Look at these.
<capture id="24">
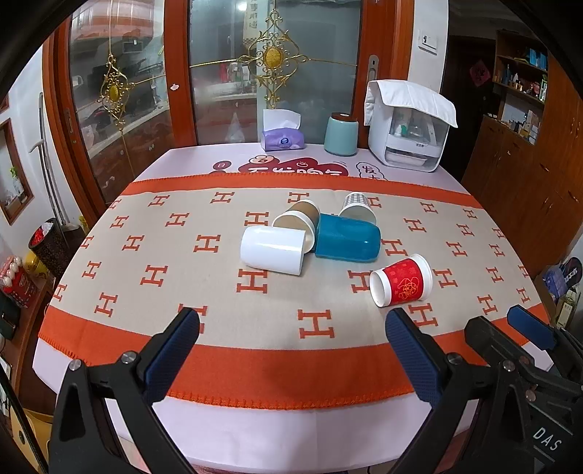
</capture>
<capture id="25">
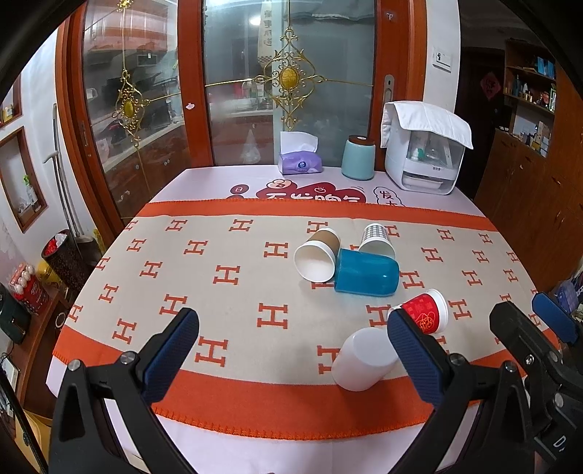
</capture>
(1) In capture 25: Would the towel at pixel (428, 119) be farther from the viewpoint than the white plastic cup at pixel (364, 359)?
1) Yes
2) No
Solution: 1
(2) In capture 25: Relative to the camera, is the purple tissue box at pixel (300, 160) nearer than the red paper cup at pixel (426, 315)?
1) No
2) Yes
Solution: 1
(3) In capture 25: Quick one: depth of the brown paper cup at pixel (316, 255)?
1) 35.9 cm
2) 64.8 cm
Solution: 1
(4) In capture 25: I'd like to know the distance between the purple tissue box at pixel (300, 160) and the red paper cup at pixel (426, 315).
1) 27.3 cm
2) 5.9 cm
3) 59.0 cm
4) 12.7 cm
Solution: 3
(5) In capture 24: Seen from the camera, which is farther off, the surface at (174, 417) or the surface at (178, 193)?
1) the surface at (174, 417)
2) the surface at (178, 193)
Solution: 2
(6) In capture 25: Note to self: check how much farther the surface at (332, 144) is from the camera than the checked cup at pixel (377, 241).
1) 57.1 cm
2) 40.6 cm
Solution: 2
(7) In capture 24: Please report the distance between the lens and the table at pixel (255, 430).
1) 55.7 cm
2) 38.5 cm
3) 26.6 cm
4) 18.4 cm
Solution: 4
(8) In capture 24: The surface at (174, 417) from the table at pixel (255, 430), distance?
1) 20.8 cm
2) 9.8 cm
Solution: 2
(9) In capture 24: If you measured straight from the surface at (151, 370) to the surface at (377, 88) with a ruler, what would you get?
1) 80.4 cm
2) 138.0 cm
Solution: 1
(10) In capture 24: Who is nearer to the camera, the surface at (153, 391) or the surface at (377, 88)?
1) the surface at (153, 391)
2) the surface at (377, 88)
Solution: 1
